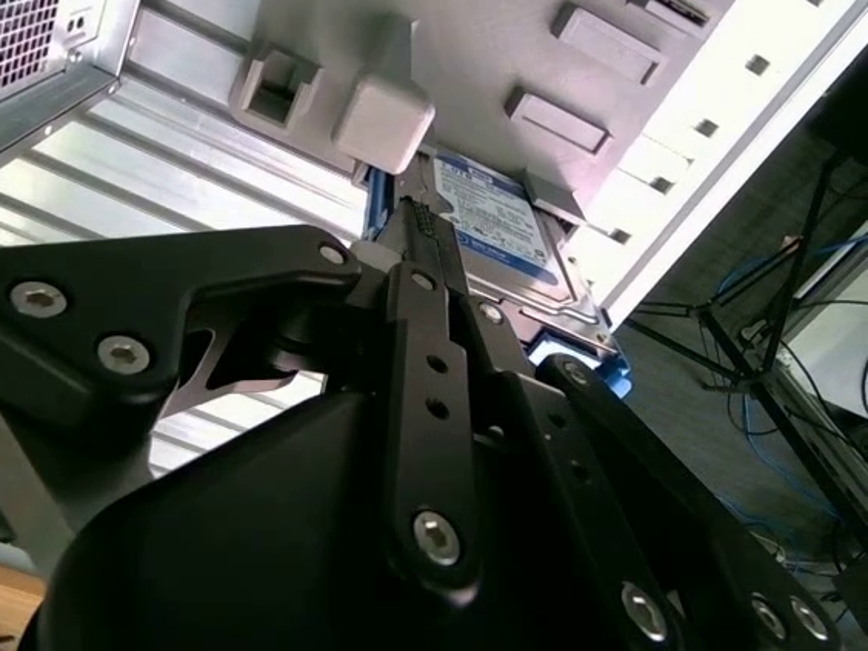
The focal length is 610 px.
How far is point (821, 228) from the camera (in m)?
1.252
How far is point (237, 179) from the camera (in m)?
0.377
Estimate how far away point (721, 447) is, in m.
1.617
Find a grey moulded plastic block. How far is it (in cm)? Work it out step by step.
Position in the image: (579, 28)
Edge pixels: (558, 16), (657, 72)
Size in the image = sqrt((657 - 558)^2 + (72 - 16)^2) = 114 px
True size ≈ 6.0 cm
Distance from the camera = focal length * true size / size in the image = 610 * 6.0 / 114 = 32.1 cm
